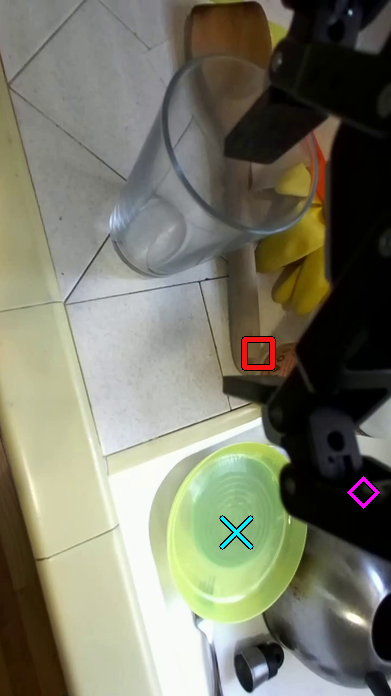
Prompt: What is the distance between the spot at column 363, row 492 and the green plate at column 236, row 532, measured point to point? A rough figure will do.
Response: ~413 millimetres

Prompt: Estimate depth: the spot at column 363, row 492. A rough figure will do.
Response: It's about 82 millimetres away.

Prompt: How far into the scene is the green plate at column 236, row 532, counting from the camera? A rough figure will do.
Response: About 453 millimetres from the camera.

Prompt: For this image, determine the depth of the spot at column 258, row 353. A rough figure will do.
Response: That's 324 millimetres.

